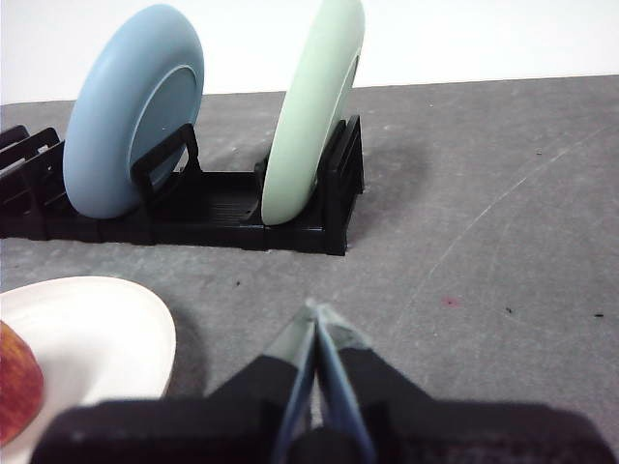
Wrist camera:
Depth ordering question: the point at [109, 16] in front of the point at [279, 134] relative to the camera?
Answer: no
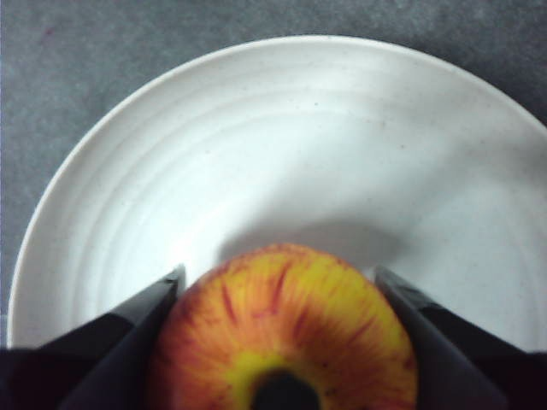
Depth ordering question: the point at [349, 178] in front of the point at [458, 369] relative to the camera?
Answer: no
